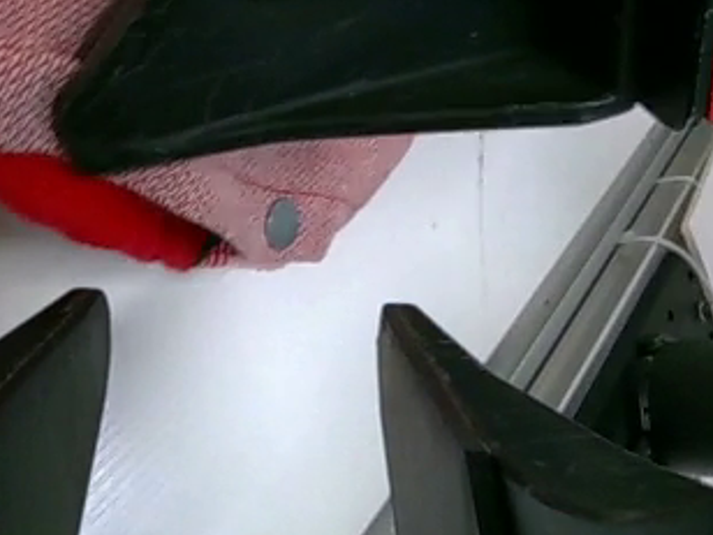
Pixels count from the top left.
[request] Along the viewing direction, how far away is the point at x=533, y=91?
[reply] Approximately 13 cm
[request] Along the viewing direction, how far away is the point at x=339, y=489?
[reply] Approximately 29 cm
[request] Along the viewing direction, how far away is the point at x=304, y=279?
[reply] Approximately 29 cm
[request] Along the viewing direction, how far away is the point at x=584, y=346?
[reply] Approximately 42 cm
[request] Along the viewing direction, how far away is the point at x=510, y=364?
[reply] Approximately 38 cm
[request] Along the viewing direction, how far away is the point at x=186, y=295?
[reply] Approximately 25 cm
